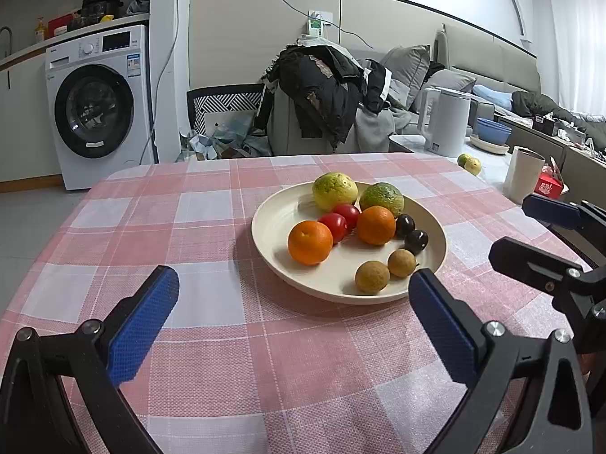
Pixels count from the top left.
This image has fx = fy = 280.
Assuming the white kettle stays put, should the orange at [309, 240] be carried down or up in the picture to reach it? up
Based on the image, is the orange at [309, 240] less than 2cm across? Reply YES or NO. NO
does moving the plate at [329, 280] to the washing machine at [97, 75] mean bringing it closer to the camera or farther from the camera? farther
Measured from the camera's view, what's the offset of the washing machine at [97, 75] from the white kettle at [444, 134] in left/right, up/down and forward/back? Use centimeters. left: 149.9cm; up: 38.6cm; forward: 23.1cm
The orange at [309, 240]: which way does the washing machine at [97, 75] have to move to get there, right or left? right
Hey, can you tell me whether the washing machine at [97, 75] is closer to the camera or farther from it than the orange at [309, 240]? farther
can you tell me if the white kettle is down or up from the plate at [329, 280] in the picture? up
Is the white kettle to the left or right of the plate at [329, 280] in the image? right
